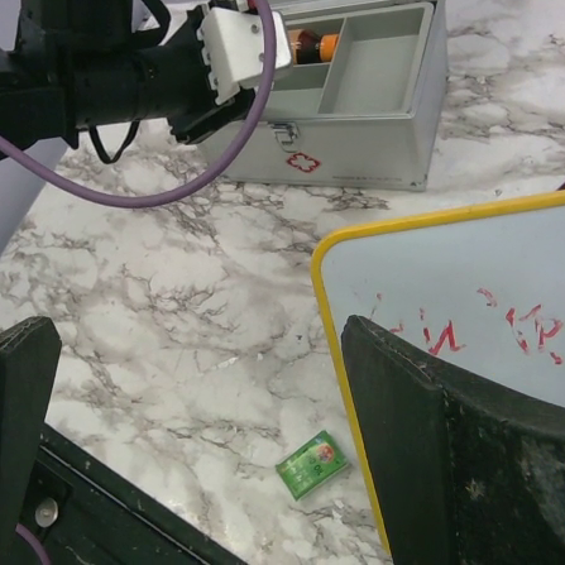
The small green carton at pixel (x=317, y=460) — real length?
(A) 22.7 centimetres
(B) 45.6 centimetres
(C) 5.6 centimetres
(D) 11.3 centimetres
(C)
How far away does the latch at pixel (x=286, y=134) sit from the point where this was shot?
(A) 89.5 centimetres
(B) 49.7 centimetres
(B)
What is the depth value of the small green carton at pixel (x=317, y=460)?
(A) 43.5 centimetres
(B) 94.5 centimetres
(A)
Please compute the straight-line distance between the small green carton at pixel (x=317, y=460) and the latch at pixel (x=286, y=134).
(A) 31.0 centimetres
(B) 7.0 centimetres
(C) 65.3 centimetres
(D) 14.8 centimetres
(A)
